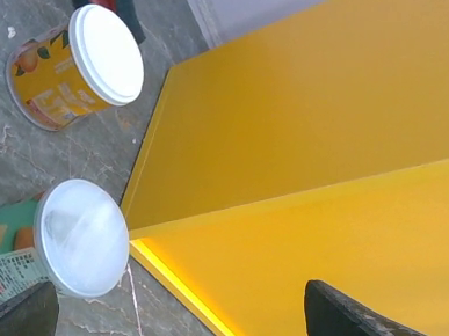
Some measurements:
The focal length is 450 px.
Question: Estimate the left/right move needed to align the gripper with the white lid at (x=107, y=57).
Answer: left: 4.7 centimeters

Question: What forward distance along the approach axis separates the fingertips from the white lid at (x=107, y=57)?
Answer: 19.8 centimeters

